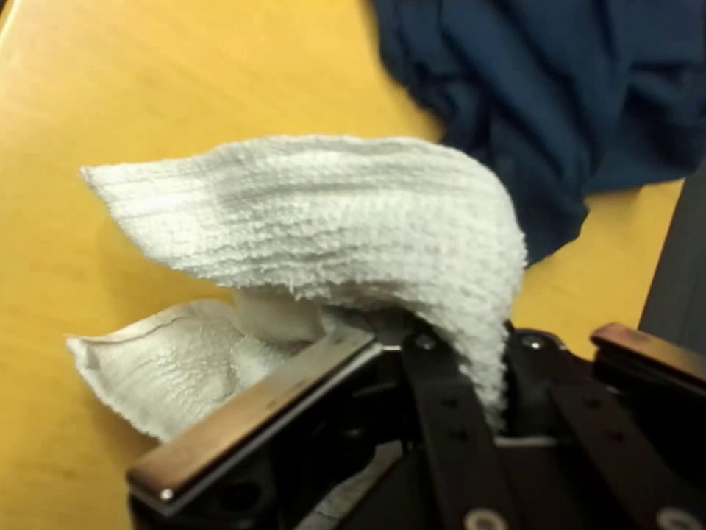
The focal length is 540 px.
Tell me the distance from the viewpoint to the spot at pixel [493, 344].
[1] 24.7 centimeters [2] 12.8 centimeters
[2]
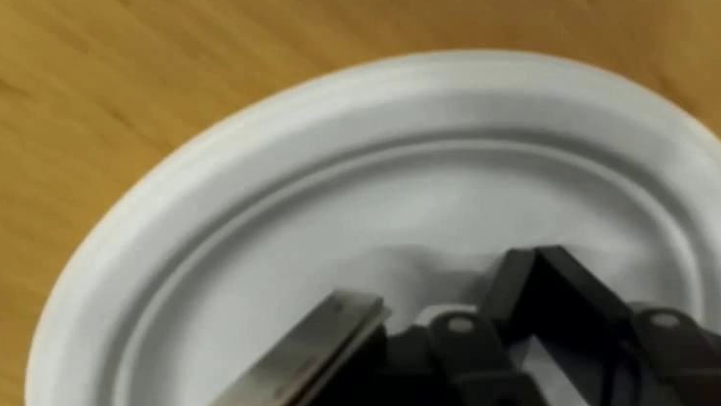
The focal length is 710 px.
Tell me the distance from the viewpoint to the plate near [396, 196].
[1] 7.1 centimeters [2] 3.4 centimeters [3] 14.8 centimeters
[3]
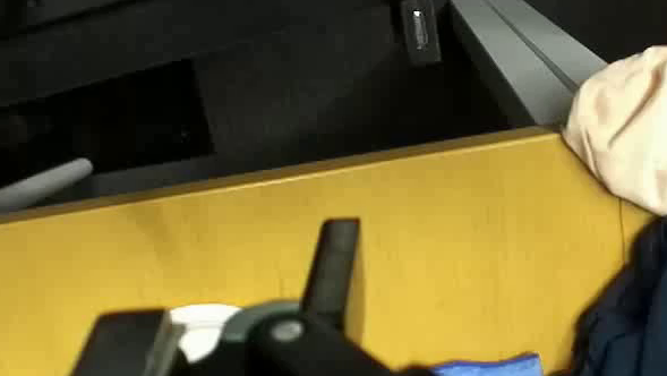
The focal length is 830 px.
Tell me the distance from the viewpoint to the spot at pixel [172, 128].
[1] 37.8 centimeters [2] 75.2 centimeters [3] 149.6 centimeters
[3]
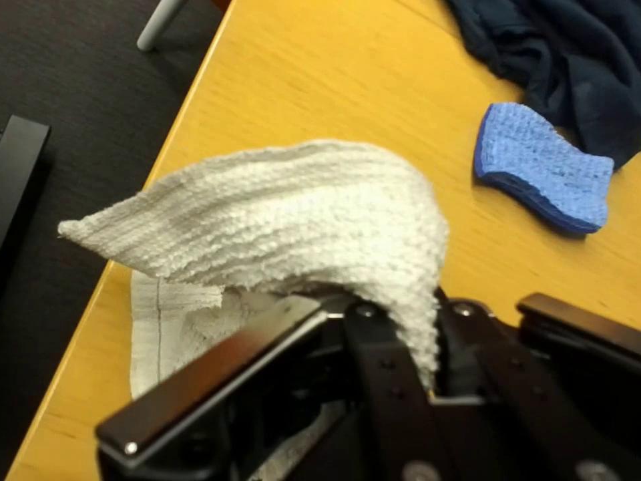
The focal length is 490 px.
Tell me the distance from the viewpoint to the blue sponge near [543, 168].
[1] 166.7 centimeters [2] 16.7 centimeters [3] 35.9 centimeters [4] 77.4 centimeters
[3]
